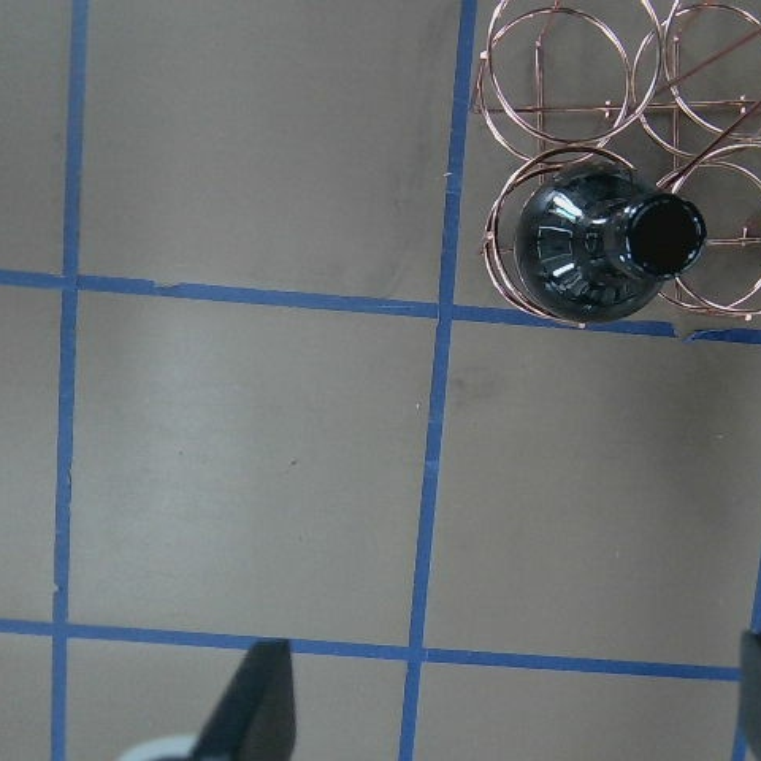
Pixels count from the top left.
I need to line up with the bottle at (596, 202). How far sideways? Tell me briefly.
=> It comes to 4.5 centimetres to the right.
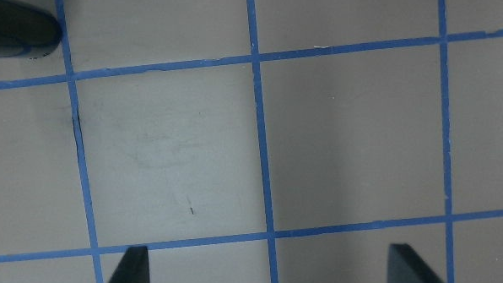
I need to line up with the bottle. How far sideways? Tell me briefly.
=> It comes to 23.9 centimetres to the left.
